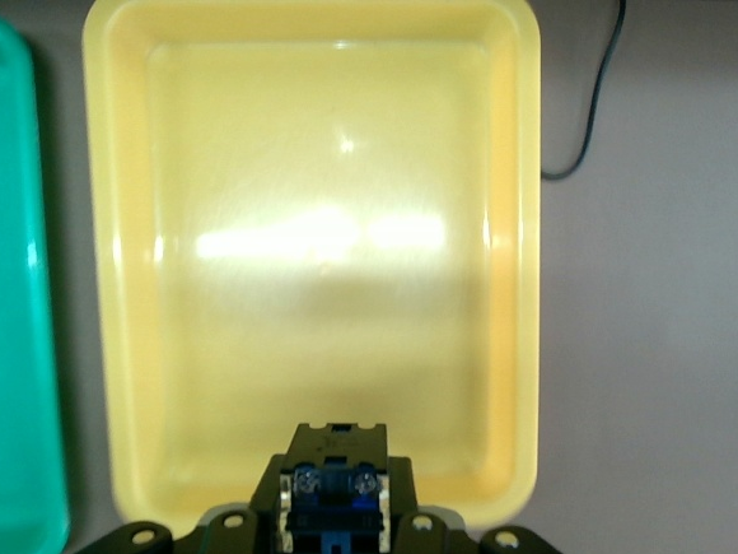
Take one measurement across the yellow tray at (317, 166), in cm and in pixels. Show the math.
Actual size ≈ 26.3 cm
Edge pixels: (98, 266), (537, 266)
Apparent size = 537 − 98 = 439 px
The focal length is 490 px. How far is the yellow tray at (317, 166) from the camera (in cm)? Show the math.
Depth = focal length × actual size ÷ apparent size = 490 × 26.3 ÷ 439 = 29.4 cm
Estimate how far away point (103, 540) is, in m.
0.110
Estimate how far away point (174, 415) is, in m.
0.323
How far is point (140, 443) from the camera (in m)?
0.306
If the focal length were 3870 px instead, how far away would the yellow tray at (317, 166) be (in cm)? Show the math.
Depth = focal length × actual size ÷ apparent size = 3870 × 26.3 ÷ 439 = 231.8 cm
